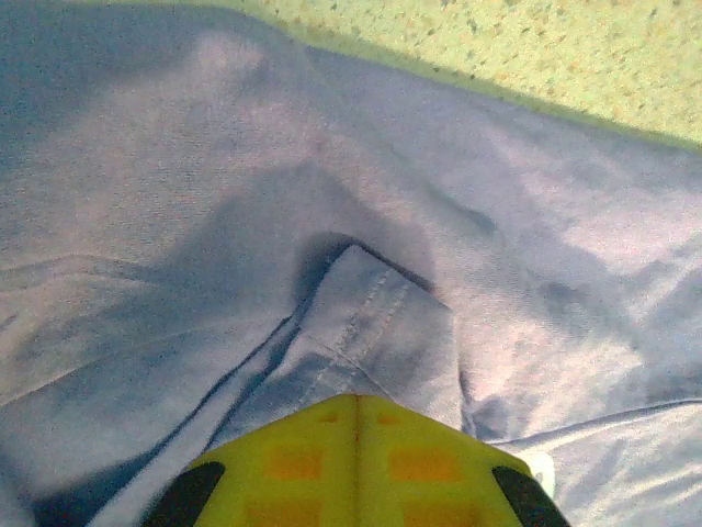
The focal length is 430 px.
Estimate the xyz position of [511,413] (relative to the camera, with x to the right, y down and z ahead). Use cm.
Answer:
(6.5, 6.1, 17.2)

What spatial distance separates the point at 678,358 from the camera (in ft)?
0.712

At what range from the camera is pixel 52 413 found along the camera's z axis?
4.03 inches

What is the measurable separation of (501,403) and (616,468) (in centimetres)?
8.8

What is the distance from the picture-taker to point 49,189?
9.0 centimetres

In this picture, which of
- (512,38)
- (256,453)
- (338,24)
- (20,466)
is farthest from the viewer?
(512,38)

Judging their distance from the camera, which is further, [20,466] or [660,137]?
[660,137]

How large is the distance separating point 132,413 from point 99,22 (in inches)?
3.69

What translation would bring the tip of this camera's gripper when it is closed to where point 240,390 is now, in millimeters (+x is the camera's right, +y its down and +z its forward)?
(-32, 2, 27)

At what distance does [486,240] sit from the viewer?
14.6cm

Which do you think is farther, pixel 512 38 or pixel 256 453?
pixel 512 38

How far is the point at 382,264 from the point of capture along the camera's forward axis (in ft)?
0.396

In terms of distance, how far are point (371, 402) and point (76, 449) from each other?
0.078 m

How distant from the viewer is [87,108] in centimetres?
9.0

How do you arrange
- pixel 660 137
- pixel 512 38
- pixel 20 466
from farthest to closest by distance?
1. pixel 660 137
2. pixel 512 38
3. pixel 20 466

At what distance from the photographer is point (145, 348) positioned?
11.0 cm

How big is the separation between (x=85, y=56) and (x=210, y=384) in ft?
0.281

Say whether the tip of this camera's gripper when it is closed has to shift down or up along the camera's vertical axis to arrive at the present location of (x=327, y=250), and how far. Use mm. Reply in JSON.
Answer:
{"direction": "up", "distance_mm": 38}

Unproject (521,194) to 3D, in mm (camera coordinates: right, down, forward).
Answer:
(66, -26, 164)

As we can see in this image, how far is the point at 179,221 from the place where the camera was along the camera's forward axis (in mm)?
105

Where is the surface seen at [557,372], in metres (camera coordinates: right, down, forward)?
(0.088, 0.047, 0.180)

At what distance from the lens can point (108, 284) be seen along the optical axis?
103 millimetres

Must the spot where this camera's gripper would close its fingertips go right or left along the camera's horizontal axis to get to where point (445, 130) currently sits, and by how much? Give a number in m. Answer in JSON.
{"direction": "right", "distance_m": 0.032}

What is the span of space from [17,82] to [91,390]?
72 millimetres

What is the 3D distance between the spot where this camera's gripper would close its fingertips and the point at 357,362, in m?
0.023

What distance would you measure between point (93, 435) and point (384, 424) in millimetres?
80

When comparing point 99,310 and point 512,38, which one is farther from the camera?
point 512,38
